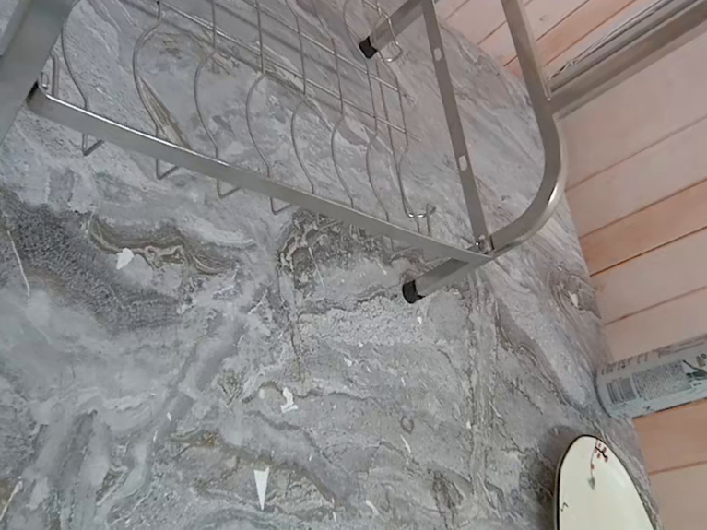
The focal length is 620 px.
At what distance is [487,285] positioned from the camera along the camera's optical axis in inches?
23.00

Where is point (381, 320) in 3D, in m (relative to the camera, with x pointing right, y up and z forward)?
(0.022, -0.039, 0.455)

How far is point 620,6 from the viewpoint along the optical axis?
2.667 ft

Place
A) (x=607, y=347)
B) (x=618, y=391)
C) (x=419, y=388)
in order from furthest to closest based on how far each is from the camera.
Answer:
(x=607, y=347) → (x=618, y=391) → (x=419, y=388)

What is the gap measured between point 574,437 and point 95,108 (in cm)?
50.1

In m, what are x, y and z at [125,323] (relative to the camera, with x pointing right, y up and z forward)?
(-0.111, -0.027, 0.314)

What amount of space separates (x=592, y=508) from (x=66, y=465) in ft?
1.541

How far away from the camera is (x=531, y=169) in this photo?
0.774 metres

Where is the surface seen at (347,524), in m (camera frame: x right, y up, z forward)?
(-0.002, -0.142, 0.363)

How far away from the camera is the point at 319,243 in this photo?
43.8 cm

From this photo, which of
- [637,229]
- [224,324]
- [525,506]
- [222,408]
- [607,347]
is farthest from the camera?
[637,229]

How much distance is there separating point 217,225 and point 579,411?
1.419 ft

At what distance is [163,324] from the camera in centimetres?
32.8

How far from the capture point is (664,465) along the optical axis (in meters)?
0.750

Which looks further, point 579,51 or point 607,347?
point 579,51

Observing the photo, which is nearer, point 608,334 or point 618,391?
point 618,391

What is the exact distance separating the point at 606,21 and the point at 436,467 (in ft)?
2.186

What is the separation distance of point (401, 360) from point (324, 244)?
0.098m

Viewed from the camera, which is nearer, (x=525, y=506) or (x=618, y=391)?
(x=525, y=506)

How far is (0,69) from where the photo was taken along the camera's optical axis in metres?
0.219

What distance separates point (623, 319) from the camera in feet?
2.671

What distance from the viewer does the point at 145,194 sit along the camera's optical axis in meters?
0.350

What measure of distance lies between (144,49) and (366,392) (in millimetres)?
248
